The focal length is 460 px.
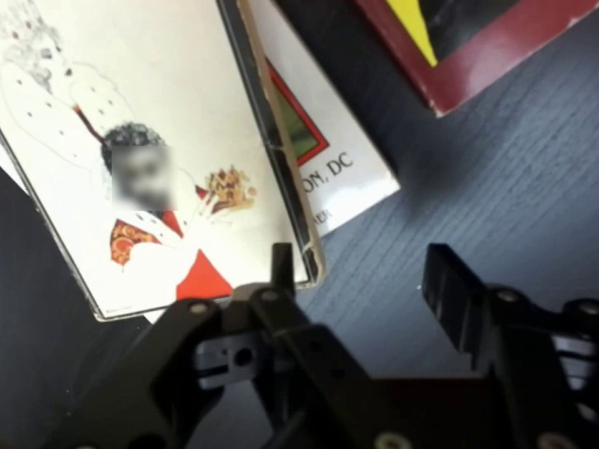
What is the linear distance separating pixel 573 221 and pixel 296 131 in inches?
4.68

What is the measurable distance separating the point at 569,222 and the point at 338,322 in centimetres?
10.8

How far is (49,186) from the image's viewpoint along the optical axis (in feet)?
0.604

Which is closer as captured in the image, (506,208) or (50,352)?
(506,208)

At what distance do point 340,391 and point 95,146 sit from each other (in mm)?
142

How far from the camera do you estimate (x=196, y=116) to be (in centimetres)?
17.0

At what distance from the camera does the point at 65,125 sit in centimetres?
17.2

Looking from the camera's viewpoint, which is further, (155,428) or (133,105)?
(133,105)

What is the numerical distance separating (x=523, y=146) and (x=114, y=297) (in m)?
0.184

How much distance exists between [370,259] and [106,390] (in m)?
0.140

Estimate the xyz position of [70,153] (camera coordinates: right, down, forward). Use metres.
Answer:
(-0.091, -0.028, 0.178)

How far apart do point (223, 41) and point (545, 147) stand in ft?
0.420

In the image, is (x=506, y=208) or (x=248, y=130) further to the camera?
(x=506, y=208)

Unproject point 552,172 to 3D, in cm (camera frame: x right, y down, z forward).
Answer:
(9.9, -2.1, 18.6)

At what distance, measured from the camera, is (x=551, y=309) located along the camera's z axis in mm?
211

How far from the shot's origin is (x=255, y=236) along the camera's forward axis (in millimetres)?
189

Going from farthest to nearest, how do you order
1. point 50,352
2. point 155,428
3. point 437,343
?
point 50,352
point 437,343
point 155,428

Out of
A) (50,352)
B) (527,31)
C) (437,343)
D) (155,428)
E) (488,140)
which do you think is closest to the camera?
(155,428)

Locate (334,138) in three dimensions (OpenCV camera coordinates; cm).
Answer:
(1.3, -3.4, 18.0)

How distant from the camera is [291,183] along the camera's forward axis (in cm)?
17.9

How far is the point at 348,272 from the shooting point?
0.212 meters

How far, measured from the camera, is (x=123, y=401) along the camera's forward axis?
84 mm

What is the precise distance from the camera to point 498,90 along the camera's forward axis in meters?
0.176
